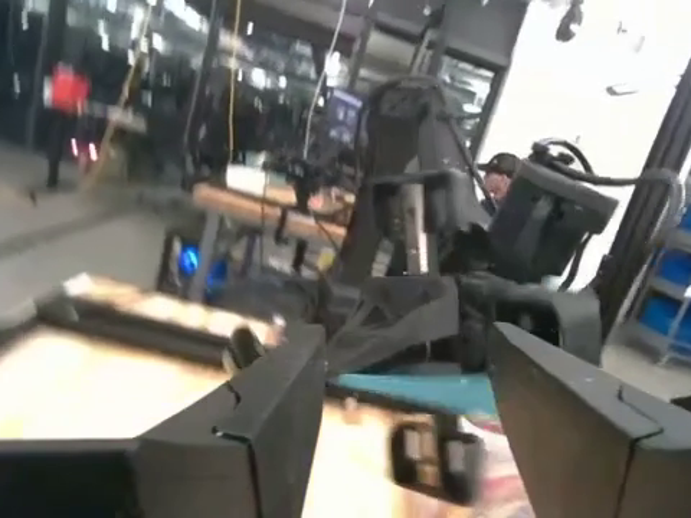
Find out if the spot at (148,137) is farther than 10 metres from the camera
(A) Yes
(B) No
(B) No
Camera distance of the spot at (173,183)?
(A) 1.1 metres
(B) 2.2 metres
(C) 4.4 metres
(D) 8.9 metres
(C) 4.4 metres
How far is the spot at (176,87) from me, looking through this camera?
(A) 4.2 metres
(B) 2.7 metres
(A) 4.2 metres
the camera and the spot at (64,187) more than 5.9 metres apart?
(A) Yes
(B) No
(B) No
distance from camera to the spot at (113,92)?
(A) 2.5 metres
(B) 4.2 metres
(B) 4.2 metres
